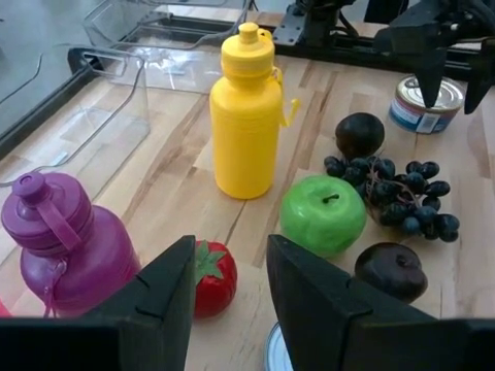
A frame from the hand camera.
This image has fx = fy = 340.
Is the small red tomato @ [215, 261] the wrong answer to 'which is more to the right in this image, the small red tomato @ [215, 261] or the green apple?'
Yes
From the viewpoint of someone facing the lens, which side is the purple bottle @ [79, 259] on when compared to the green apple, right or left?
Right
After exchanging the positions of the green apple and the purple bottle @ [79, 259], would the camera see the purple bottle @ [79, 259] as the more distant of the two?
Yes
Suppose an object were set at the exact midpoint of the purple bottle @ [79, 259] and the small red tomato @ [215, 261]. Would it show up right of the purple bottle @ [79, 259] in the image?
Yes
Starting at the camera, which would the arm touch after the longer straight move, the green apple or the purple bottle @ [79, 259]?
The green apple
